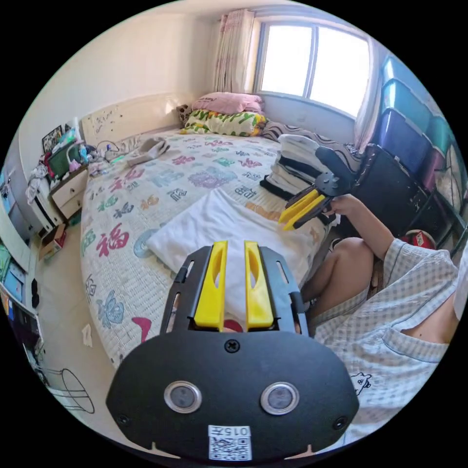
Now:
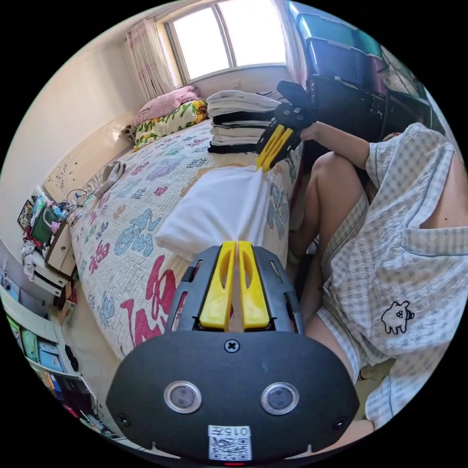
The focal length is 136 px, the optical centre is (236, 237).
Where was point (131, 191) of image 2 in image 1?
[168, 185]
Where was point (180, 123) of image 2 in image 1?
[235, 129]
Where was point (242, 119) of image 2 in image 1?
[305, 172]
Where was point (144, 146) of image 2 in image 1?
[192, 133]
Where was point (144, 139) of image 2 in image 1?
[195, 126]
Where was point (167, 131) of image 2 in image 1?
[220, 131]
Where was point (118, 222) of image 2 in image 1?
[145, 214]
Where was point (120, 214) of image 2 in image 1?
[150, 206]
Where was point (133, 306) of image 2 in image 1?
[150, 329]
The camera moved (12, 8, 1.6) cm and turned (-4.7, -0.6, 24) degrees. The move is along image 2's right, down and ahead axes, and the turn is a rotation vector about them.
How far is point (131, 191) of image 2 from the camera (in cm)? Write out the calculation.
Match in image 1: (168, 185)
Lens distortion: too large to triangulate
Depth by eye ≈ 50.0 cm
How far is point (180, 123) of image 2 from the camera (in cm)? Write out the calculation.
Match in image 1: (235, 129)
Lens distortion: too large to triangulate
Depth by eye ≈ 112.9 cm
